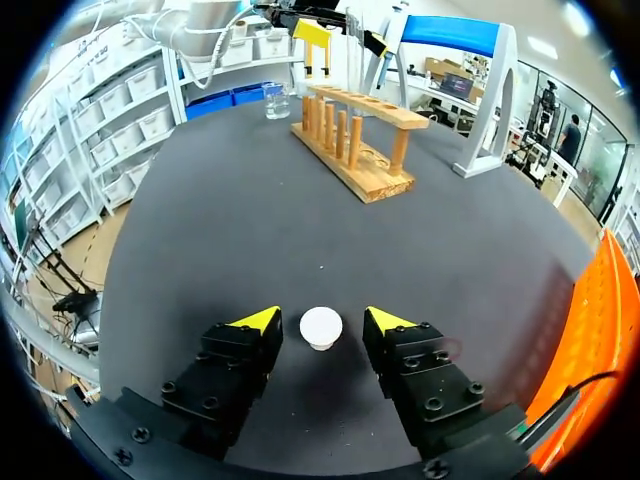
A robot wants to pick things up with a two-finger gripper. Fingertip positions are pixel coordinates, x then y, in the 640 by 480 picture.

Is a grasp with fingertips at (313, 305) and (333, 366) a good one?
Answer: Yes

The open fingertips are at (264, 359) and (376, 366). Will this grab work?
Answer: No

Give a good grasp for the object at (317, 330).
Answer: [[285, 337], [357, 331]]

